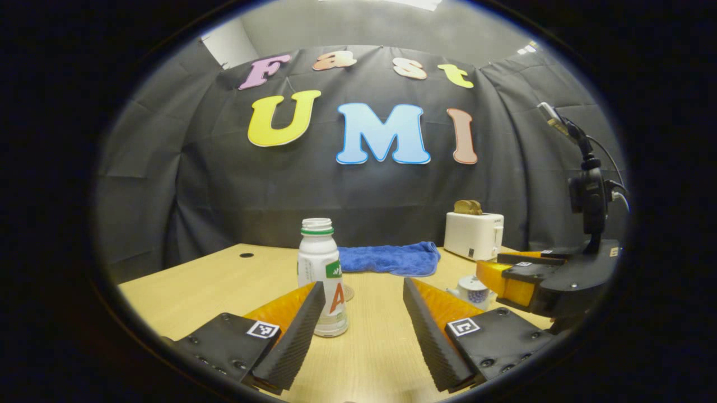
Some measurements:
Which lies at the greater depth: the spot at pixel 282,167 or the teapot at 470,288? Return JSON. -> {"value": "spot at pixel 282,167"}
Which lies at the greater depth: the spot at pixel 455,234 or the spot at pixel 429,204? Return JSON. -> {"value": "spot at pixel 429,204"}
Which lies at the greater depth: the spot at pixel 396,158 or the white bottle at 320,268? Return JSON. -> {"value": "spot at pixel 396,158"}
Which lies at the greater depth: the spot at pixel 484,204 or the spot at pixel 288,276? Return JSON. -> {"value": "spot at pixel 484,204"}
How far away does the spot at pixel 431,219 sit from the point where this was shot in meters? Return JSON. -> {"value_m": 0.687}
